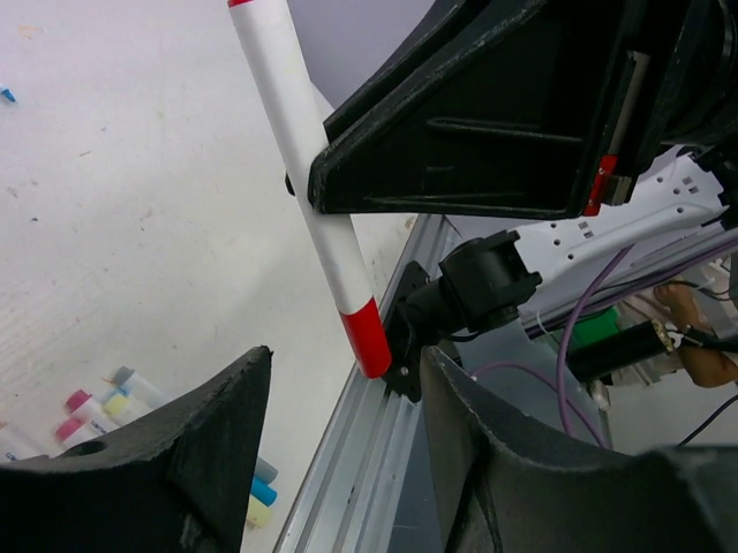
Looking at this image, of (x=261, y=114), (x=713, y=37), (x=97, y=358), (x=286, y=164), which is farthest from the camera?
(x=261, y=114)

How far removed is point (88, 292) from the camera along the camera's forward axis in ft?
0.906

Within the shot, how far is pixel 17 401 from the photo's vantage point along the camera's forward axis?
0.225 meters

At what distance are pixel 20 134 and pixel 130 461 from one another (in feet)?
1.066

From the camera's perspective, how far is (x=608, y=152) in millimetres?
135

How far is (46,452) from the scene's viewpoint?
8.78 inches

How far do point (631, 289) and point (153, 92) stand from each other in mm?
686

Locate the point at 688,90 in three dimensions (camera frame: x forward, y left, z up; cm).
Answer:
(14.9, -10.5, 6.4)

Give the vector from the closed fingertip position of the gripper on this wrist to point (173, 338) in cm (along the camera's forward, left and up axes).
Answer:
(15.5, 12.9, -1.5)

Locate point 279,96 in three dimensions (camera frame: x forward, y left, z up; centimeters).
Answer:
(10.4, 2.3, 4.3)

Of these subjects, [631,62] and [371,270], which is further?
[371,270]

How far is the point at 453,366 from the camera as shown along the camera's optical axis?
12.4 cm

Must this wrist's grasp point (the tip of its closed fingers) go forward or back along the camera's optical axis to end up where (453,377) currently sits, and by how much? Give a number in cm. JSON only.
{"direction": "back", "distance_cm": 3.6}

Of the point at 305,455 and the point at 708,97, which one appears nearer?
the point at 708,97

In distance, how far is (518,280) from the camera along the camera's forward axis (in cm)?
42.4

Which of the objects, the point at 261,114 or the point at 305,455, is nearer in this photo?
the point at 305,455

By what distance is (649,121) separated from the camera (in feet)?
0.423

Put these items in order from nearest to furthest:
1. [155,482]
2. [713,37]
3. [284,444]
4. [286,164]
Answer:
[155,482] < [286,164] < [713,37] < [284,444]

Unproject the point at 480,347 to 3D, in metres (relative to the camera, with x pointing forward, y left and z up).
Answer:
(0.630, -0.146, -0.094)

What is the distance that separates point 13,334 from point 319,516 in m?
0.224

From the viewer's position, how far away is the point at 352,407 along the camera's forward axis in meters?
0.397

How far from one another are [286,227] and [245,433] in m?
0.355

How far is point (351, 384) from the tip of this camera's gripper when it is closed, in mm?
269

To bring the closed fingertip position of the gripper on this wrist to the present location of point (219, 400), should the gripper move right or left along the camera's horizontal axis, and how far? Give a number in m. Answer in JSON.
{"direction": "left", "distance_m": 0.025}

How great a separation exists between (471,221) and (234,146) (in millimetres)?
437

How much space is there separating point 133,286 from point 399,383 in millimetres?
258

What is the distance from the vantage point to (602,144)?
129 mm
